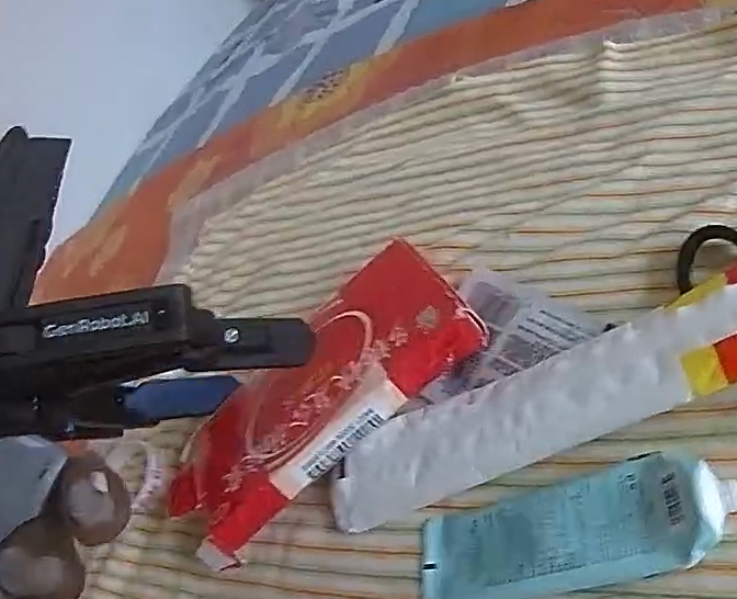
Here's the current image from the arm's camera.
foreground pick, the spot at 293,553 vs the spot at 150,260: the spot at 293,553
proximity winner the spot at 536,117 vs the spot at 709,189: the spot at 709,189
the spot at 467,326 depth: 25.3 cm
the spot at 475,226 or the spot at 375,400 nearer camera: the spot at 375,400
